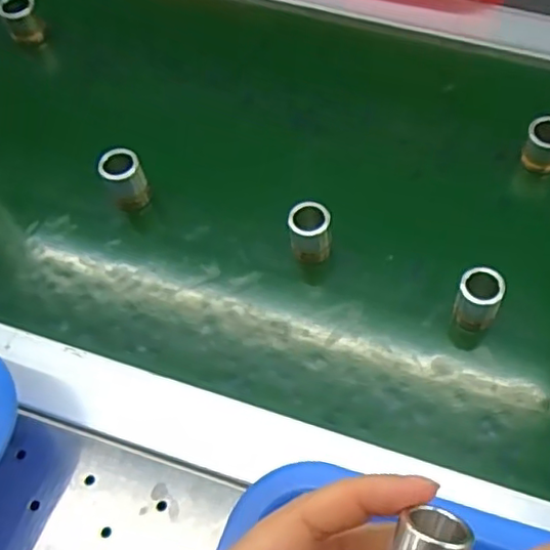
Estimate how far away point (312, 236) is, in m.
0.351
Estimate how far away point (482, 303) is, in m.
0.333
